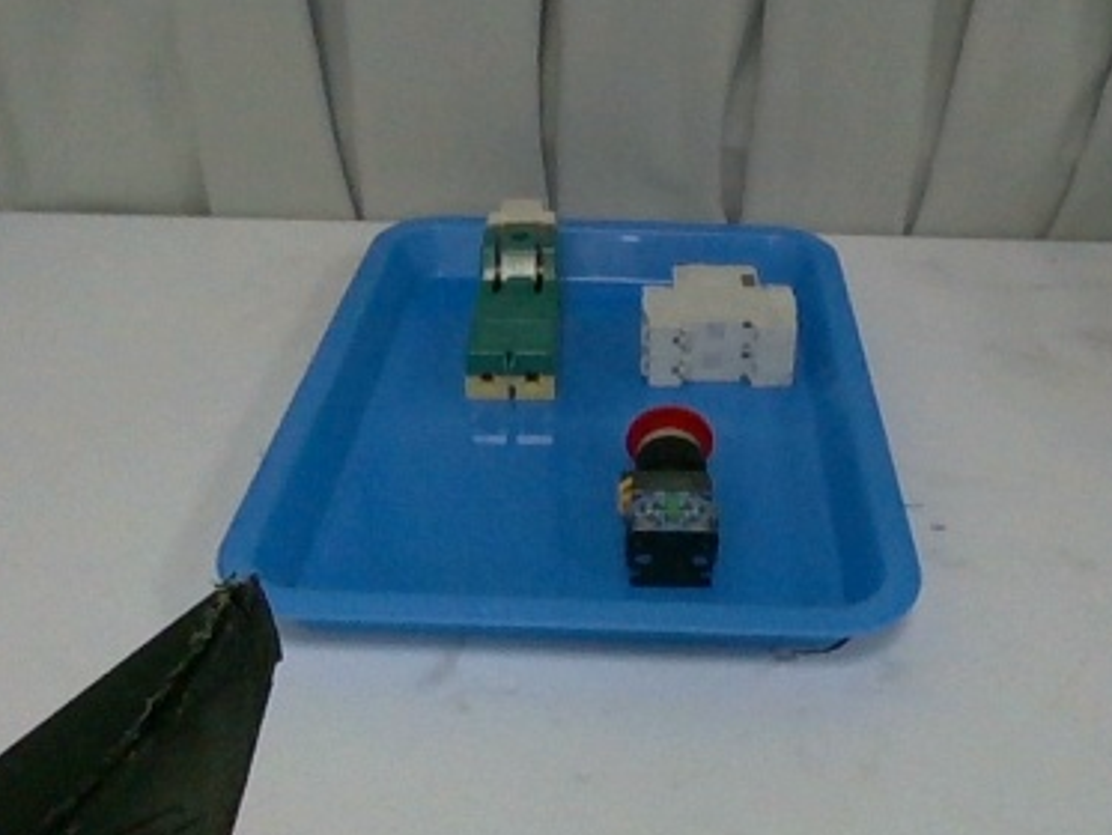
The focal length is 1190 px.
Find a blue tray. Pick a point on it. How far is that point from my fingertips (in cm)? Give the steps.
Where the fingertips would meet: pixel (733, 596), depth ≈ 10.2 cm
Blue tray: pixel (406, 505), depth ≈ 51.9 cm
Forward = object depth - fingertip depth = 51.9 - 10.2 = 41.7 cm
Right of the fingertips ≈ -10.6 cm
Down from the fingertips ≈ 4.8 cm
Distance = √(forward² + right² + down²) = √(41.7² + (-10.6)² + 4.8²) = 43.3 cm
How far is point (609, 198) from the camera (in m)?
0.743
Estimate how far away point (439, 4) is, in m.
0.682
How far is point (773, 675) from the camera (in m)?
0.440
